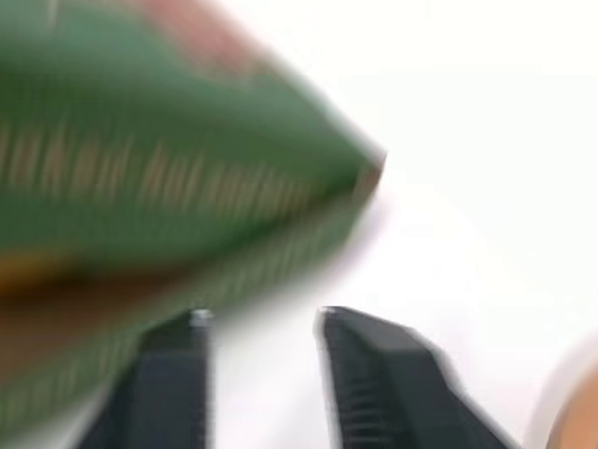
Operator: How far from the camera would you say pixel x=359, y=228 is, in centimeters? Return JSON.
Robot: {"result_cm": 23.8}
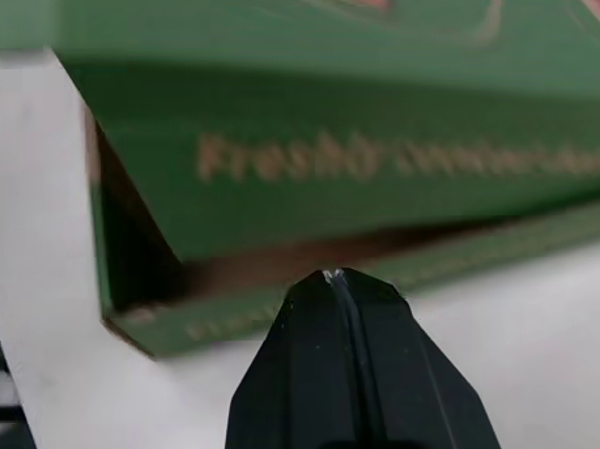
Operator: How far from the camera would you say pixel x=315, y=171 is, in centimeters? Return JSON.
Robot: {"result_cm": 10.4}
